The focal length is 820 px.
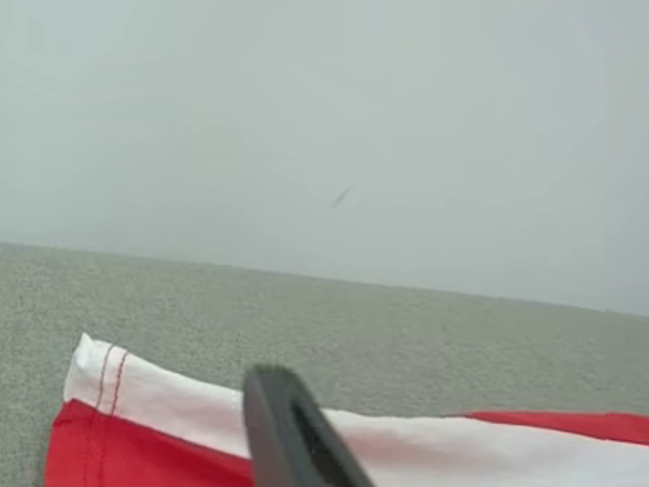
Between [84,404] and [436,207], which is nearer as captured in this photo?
[84,404]

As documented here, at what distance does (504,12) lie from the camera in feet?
1.956

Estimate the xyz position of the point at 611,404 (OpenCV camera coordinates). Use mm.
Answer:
(124, 73, 410)

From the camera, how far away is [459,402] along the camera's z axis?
36.5 centimetres

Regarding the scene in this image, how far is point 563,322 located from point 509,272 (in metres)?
0.184

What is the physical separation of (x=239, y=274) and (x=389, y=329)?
0.263ft

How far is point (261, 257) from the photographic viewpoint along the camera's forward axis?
607 millimetres

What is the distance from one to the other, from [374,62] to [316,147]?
0.065m

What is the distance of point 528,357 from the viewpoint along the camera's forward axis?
43.8cm

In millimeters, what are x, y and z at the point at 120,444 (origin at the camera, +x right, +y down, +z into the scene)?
(-60, 62, 240)

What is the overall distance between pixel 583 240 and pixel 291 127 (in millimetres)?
259

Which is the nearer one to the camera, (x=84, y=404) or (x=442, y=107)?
(x=84, y=404)

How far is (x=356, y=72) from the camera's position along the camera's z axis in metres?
0.575

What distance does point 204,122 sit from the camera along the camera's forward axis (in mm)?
548

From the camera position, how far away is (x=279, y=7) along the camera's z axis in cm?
53.7

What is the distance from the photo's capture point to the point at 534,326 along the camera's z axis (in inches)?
19.22

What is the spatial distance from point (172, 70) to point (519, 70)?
23.8 cm

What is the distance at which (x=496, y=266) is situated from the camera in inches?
26.87

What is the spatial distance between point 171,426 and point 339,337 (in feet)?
0.537

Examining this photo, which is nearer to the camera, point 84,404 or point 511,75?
point 84,404

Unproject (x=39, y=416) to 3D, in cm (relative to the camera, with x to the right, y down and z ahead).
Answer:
(-9.3, 5.8, 25.8)
